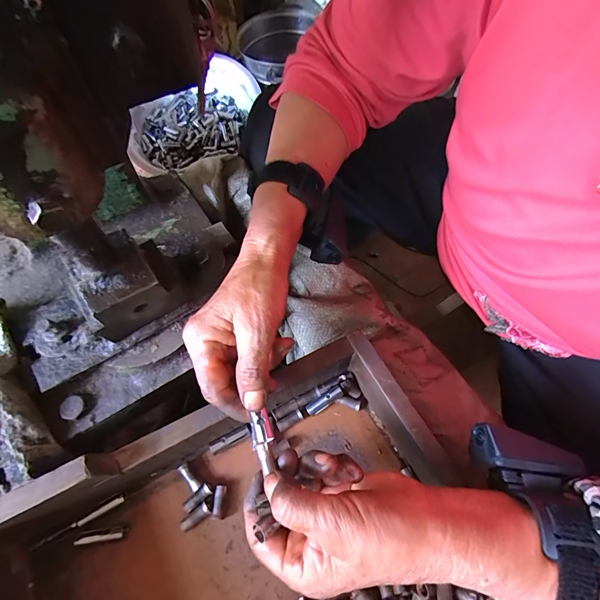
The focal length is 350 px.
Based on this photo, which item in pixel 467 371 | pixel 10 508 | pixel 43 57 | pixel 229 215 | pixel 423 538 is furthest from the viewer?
pixel 467 371

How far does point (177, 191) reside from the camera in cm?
39.1

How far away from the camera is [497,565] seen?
0.186m

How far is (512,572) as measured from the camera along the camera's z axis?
0.186 m

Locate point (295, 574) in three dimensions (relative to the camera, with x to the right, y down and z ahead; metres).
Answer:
(-0.003, 0.159, 0.202)

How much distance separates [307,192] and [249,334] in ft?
0.441

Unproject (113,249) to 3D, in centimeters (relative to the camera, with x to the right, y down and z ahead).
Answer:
(-14.0, -3.8, 26.2)

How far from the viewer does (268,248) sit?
257 millimetres

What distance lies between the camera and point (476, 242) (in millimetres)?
325

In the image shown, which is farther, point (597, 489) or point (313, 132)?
point (313, 132)

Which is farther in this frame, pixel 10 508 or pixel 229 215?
pixel 229 215

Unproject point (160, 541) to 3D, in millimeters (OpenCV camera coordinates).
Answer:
(-114, 197, 285)

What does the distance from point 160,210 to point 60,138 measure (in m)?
0.230

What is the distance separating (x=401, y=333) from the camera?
1.206 ft

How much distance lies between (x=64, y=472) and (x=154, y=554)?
10.9 cm

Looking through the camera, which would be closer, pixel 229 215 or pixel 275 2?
pixel 229 215

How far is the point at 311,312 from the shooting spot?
35.7 cm

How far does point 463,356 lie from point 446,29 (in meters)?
0.577

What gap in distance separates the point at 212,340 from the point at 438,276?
724mm

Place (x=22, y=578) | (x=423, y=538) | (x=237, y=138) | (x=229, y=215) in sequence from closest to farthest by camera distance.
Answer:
(x=423, y=538)
(x=22, y=578)
(x=229, y=215)
(x=237, y=138)

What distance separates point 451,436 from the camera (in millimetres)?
327

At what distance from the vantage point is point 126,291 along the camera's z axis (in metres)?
0.255

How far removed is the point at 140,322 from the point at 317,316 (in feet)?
0.539
